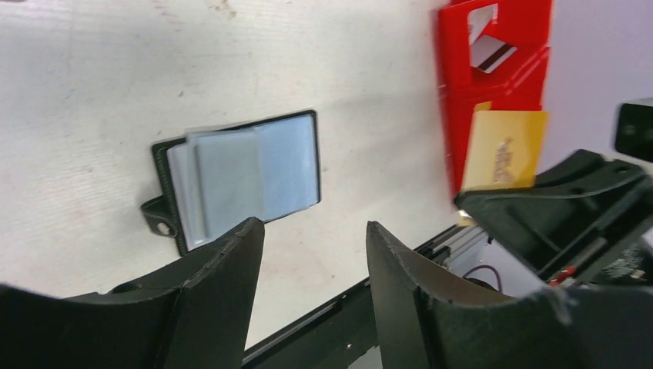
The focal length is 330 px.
The thin yellow card seen at 504,150 lies at a distance from pixel 638,245 of about 127 millimeters.
Measured from the camera, the thin yellow card seen at 504,150 is 232 millimeters away.
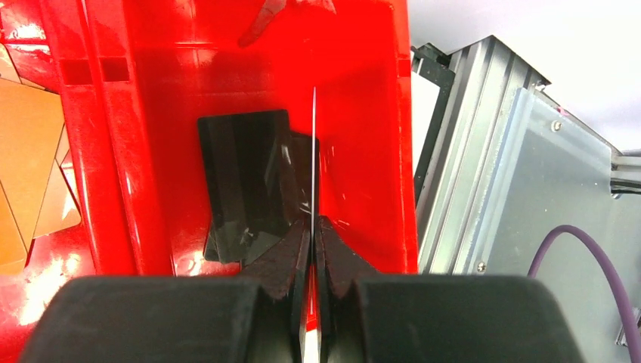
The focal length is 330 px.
Pixel 295,135 lies at a distance from the thin card seen at 311,148 of about 13 millimeters.
Measured from the camera, pixel 295,135 is 205 millimeters away.
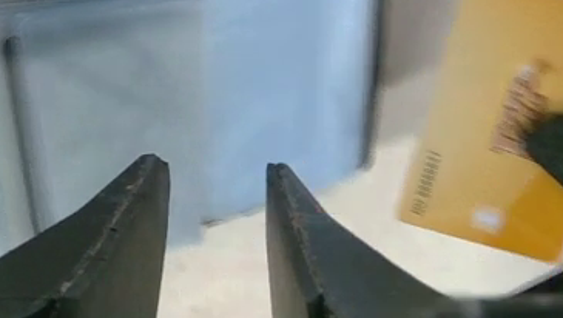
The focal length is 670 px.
Pixel 383,68 lies at a distance from the gold card seen at 528,111 of about 66 millimeters.
Measured from the camera, the gold card seen at 528,111 is 199 millimeters away.
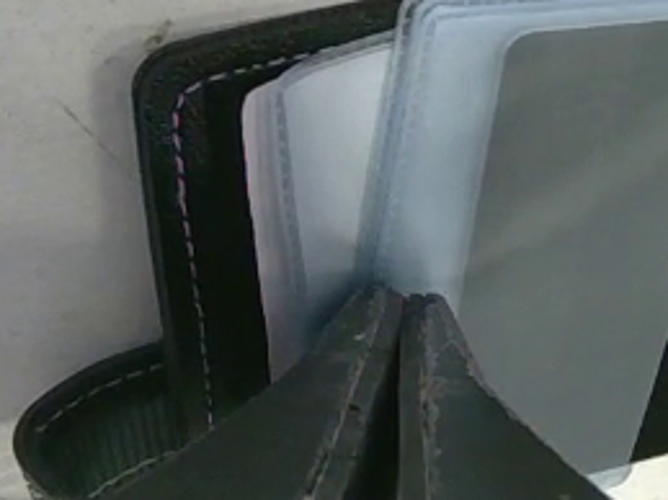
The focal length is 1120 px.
Pixel 297,318 lies at a distance from pixel 481,212 of about 27 millimeters.
Measured from the camera, the grey card seen at 602,222 is 155 millimeters away.
